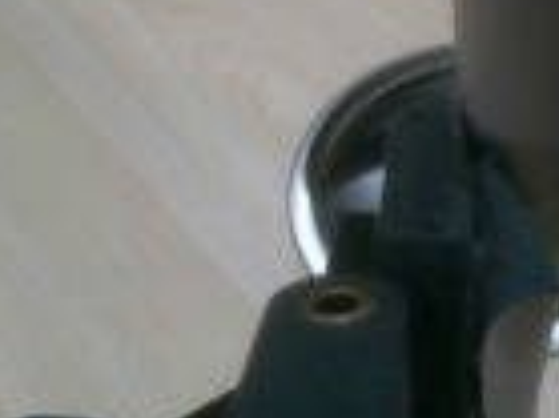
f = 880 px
The spot at pixel x=150, y=331 has a depth from the camera of 315 millimeters.
From the viewpoint of this photo, the spot at pixel x=22, y=259 is 342 millimeters away.
Of the pair the spot at pixel x=424, y=283 and the spot at pixel x=10, y=411, the one farther out is the spot at pixel x=10, y=411.
